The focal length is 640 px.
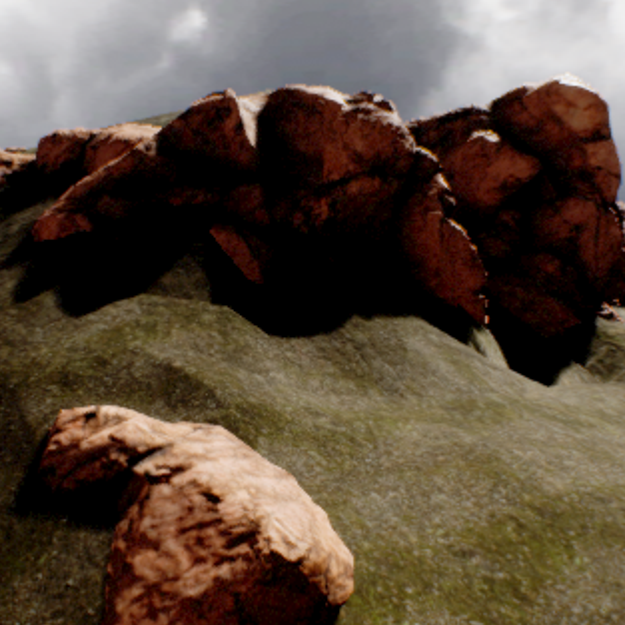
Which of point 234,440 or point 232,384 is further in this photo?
point 232,384

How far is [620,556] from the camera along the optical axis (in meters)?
8.68

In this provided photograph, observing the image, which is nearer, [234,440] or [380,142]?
[234,440]

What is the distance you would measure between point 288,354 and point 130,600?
20.5 feet

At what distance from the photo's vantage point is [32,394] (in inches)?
393

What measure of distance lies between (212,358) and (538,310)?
12.7 metres

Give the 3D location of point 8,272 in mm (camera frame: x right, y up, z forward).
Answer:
(-6856, 887, 14053)

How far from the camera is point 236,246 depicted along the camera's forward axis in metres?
14.0

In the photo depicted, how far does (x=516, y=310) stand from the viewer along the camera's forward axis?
20.4 meters

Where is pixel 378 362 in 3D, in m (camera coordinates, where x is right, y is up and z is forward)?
(1.29, -1.02, 12.89)

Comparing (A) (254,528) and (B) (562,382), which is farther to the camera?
(B) (562,382)

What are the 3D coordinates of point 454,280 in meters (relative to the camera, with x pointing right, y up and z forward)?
(3.61, 0.80, 16.72)

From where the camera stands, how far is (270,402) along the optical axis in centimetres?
1030

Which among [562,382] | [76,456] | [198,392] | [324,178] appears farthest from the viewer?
[562,382]

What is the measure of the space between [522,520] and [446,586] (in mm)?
2029

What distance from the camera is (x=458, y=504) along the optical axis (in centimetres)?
896

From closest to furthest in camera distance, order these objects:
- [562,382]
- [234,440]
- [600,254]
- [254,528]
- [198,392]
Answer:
[254,528] < [234,440] < [198,392] < [562,382] < [600,254]

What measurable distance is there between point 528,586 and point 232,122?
39.9 ft

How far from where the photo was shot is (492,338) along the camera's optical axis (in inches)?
671

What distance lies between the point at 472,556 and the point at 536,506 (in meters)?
1.72

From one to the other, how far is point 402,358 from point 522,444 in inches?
124

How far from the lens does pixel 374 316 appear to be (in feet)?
46.8

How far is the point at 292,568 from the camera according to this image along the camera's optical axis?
21.0ft
